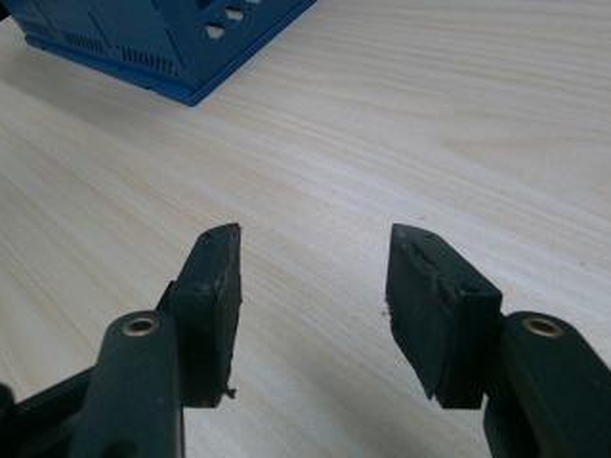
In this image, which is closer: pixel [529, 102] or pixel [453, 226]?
pixel [453, 226]
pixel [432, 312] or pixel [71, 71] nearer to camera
pixel [432, 312]
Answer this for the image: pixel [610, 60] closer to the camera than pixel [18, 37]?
Yes
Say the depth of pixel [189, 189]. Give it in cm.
20.8
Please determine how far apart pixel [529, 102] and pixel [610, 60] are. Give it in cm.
4.5
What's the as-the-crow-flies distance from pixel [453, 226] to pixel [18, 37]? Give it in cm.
44.1
